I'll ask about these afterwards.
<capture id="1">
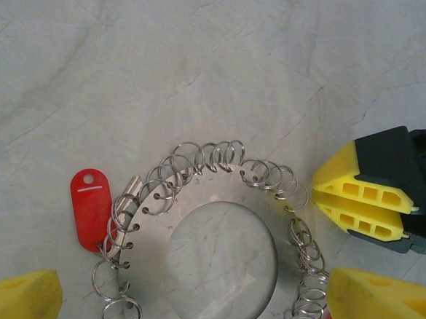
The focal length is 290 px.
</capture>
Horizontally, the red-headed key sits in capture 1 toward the left.
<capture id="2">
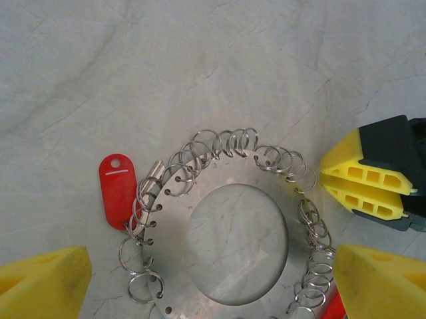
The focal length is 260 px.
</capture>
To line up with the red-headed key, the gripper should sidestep left.
